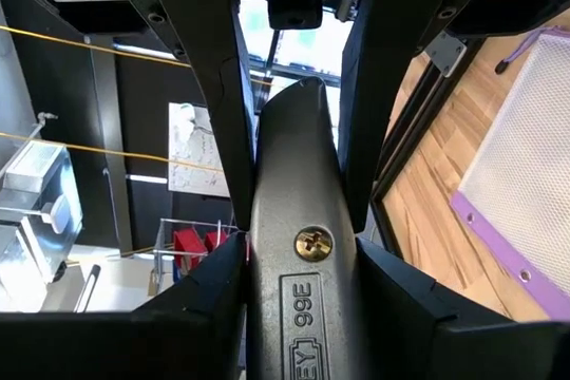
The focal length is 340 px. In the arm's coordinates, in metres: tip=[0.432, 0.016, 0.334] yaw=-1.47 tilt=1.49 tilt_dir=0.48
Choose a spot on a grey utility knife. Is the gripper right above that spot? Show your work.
Grey utility knife: at (290, 211)
Spot straight below the gripper: right of the picture
Gap right in the picture ≈ 0.021 m (as if seen from straight overhead; perspective puts the point's pixel left of the landing spot)
Gap up in the picture ≈ -0.004 m
Picture right, in the arm's axes = (cos(yaw), sin(yaw)) = (cos(-1.47), sin(-1.47)) = (0.101, -0.995)
Picture up, in the arm's axes = (-sin(yaw), cos(yaw)) = (0.995, 0.101)
Move = gap right × picture right + gap up × picture up = 0.021 × (0.101, -0.995) + (-0.004) × (0.995, 0.101) = (-0.002, -0.021) m
New position = tip + move = (0.432, 0.016) + (-0.002, -0.021) = (0.430, -0.005) m
Distance to move = √((-0.002)² + (-0.021)²) = 0.021 m
Lined up (within 0.02 m)? 0.021 ≥ 0.02, so no
